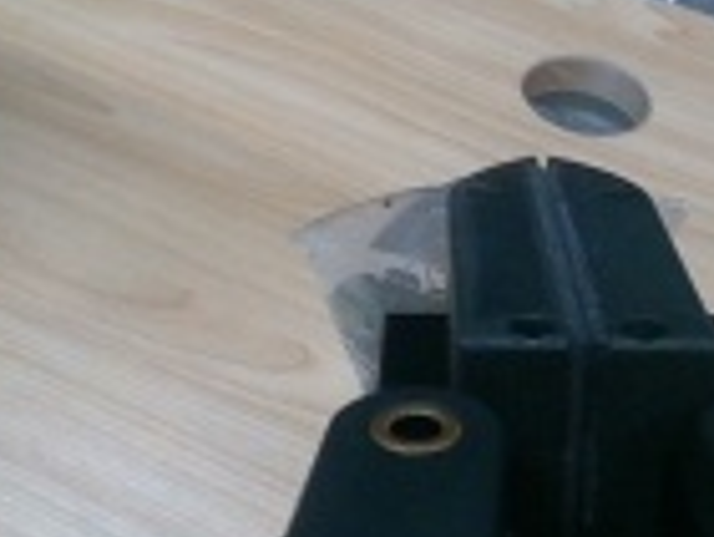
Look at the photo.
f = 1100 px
Estimate depth: the point at column 119, row 443.
Answer:
The point at column 119, row 443 sits about 29.1 centimeters away.
Compute the depth of the point at column 301, row 438 in camera coordinates.
Answer:
Its depth is about 29.5 centimeters.
I wonder if the point at column 448, row 68 is further away from the camera than the point at column 574, row 367.
Answer:
Yes
Does the point at column 686, row 189 sit beyond the 80 centimeters mark from the camera?
Answer:
No
Find the depth of the point at column 103, row 124.
Answer:
Estimated at 38.1 centimeters.
Report the depth value at the point at column 478, row 103.
Answer:
Estimated at 40.2 centimeters.
What's the length of the vector from the point at column 103, row 124 to the point at column 301, row 438?
Answer:
About 14.7 centimeters, straight-line.
